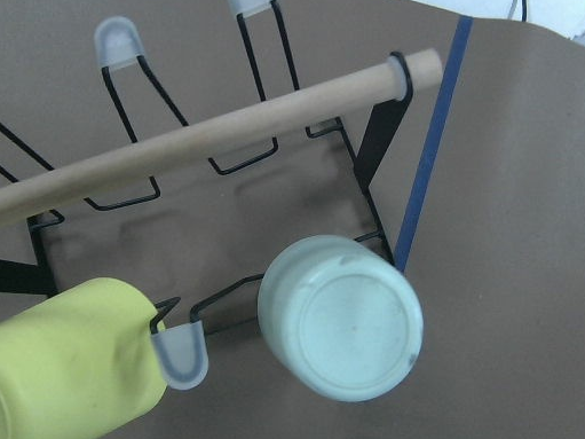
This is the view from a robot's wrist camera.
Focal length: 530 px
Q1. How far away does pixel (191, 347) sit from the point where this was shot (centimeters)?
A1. 21.2 centimeters

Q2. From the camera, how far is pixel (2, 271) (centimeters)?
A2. 30.4 centimeters

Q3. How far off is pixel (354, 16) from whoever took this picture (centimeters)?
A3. 40.2 centimeters

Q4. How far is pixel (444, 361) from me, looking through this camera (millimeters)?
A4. 359 millimeters

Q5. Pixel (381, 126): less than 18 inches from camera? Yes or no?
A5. yes

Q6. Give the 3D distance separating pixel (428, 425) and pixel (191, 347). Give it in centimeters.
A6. 20.7 centimeters

